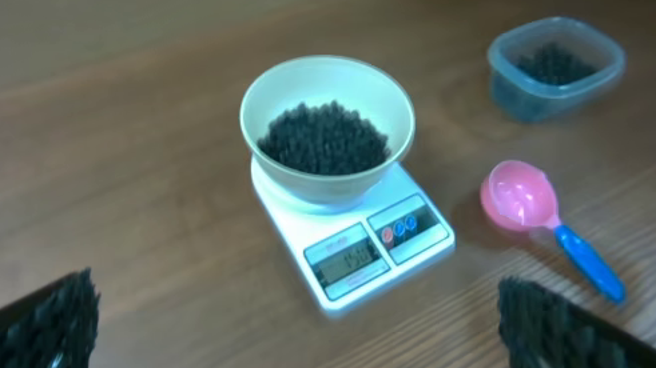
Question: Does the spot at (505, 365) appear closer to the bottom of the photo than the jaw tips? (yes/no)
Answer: Yes.

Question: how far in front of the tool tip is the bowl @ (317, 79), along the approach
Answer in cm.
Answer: 39.7 cm.

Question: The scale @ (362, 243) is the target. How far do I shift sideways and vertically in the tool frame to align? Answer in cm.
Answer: Right 5.2 cm / down 19.7 cm.

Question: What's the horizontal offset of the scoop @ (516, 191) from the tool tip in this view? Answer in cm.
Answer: Right 22.5 cm.

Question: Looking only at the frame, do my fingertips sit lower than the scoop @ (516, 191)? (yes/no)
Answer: Yes.

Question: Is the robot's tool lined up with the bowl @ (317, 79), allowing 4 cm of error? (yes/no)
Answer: No.

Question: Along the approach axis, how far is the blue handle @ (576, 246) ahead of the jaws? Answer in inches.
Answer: 10.2 in.

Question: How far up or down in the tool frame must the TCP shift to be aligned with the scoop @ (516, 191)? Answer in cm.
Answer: Down 17.8 cm.

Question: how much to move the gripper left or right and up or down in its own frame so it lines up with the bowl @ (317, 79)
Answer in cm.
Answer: Right 0.9 cm / down 7.4 cm.

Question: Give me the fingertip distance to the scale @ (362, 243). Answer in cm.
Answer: 33.4 cm.

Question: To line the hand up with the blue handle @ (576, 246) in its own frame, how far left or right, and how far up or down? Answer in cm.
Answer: Right 25.8 cm / down 19.6 cm.

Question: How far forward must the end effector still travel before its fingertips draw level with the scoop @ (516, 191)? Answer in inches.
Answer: 12.9 in.

